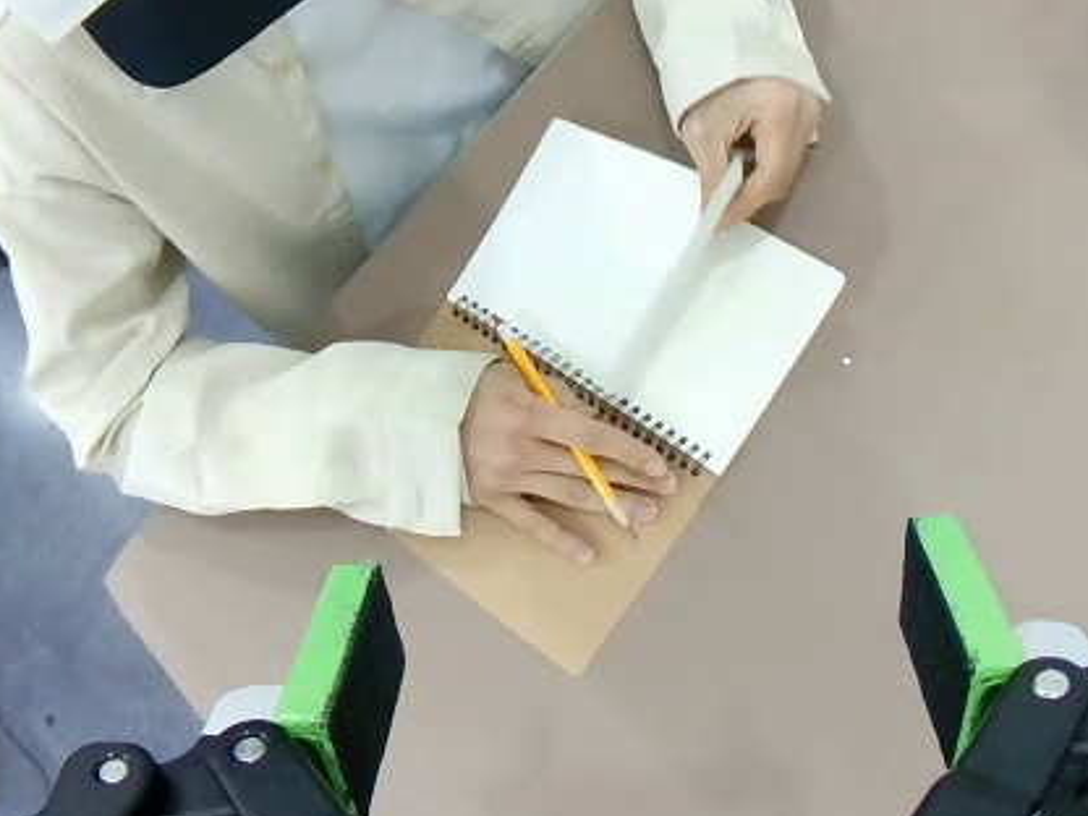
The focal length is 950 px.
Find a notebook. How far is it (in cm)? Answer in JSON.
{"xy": [642, 296], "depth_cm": 57.1}
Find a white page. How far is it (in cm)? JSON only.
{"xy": [717, 200], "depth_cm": 52.8}
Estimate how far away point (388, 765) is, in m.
0.51
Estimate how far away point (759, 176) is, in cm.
52.7
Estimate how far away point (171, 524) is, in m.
0.61
